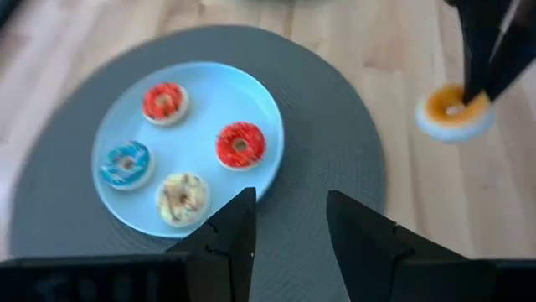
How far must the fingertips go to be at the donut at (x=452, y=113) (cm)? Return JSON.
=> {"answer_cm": 13.0}
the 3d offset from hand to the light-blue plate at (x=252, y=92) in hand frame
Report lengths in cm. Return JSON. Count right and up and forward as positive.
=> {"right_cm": -3.0, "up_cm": 1.9, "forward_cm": 18.9}
